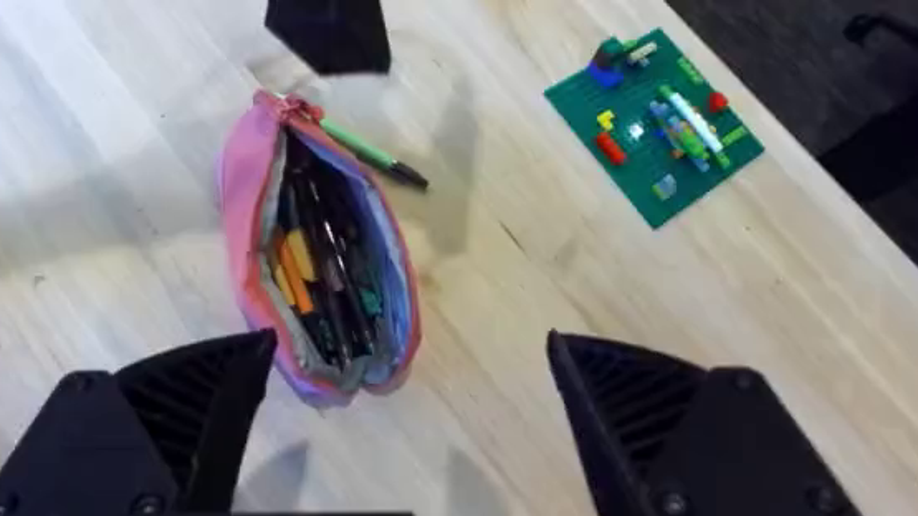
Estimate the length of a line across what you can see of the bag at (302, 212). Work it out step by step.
Actual size ≈ 21.0 cm
Endpoints: (264, 91), (358, 387)
Size in pixels = √((358 - 264)² + (387 - 91)²) = 311 px
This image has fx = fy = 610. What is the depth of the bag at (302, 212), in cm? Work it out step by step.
Distance = focal length · actual size / size in pixels = 610 · 21.0 / 311 = 41.2 cm
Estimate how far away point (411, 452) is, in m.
0.433
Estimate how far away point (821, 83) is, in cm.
185.9
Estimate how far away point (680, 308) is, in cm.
51.0
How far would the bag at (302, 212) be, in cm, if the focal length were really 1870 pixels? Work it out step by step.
Distance = focal length · actual size / size in pixels = 1870 · 21.0 / 311 = 126.3 cm
